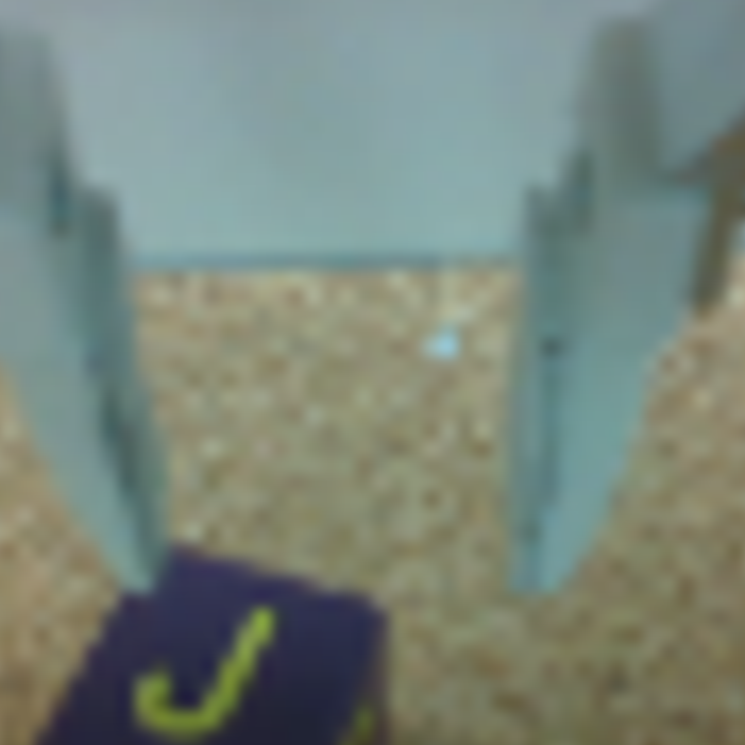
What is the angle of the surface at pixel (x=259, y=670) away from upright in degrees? 87
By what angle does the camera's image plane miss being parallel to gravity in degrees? 45
